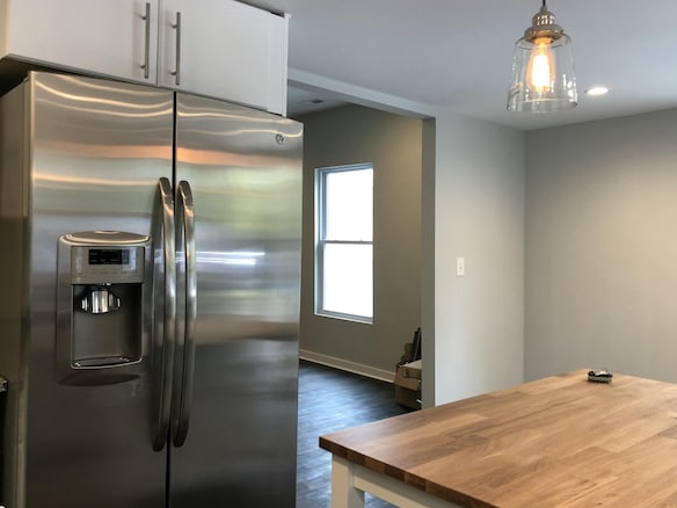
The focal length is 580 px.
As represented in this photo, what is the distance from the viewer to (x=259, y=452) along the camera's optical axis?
209cm

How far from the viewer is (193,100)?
6.35 feet

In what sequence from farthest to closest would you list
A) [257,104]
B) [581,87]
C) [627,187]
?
[627,187] > [581,87] > [257,104]

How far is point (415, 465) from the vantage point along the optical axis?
1.26m

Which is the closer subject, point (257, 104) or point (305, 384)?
point (257, 104)

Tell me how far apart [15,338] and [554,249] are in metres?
3.82

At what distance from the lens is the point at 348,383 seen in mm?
5403

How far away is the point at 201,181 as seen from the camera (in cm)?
194

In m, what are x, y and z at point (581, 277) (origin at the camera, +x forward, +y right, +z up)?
(4.31, 1.80, -0.18)

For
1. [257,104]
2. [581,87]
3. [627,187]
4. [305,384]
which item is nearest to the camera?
[257,104]

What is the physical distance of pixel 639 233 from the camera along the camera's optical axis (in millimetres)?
4030

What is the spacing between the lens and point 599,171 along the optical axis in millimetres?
4217

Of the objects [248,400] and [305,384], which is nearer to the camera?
[248,400]

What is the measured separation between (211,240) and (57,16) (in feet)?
2.72

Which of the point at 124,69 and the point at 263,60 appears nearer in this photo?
the point at 124,69

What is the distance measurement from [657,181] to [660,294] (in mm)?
761

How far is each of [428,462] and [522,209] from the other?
365 cm

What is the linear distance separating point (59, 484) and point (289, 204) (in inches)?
46.2

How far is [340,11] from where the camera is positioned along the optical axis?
232 cm

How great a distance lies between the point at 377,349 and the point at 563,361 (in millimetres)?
1824

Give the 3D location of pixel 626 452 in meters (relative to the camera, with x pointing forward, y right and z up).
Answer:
(1.36, 0.68, -0.47)

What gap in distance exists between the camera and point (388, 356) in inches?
218

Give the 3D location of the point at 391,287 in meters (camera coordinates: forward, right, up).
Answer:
(5.49, 0.50, -0.31)
